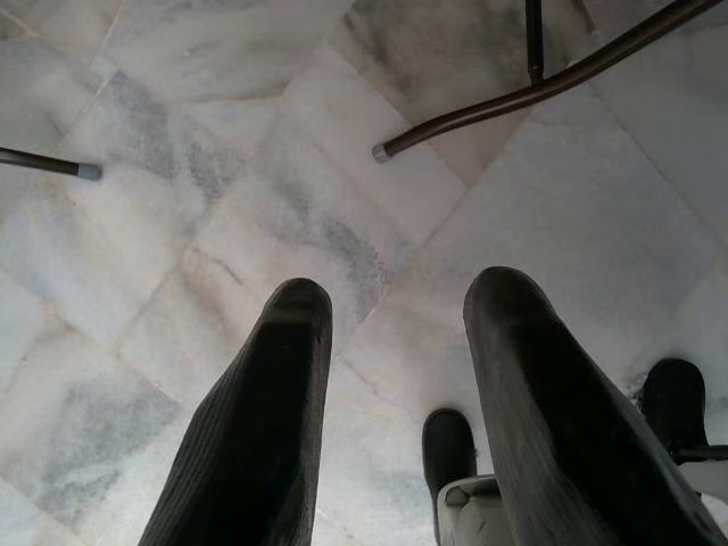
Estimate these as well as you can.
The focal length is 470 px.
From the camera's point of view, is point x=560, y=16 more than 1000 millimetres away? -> No.
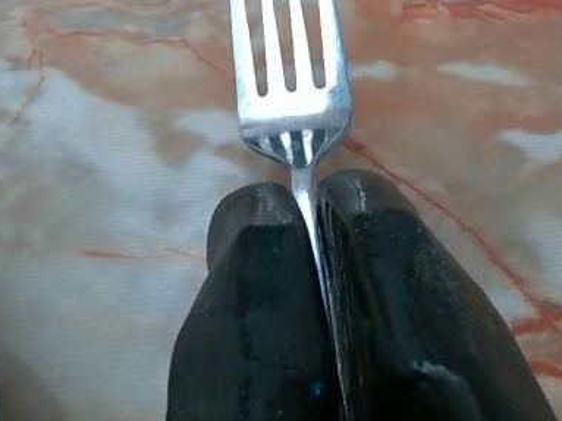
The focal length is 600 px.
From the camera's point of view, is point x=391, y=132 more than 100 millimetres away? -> Yes.
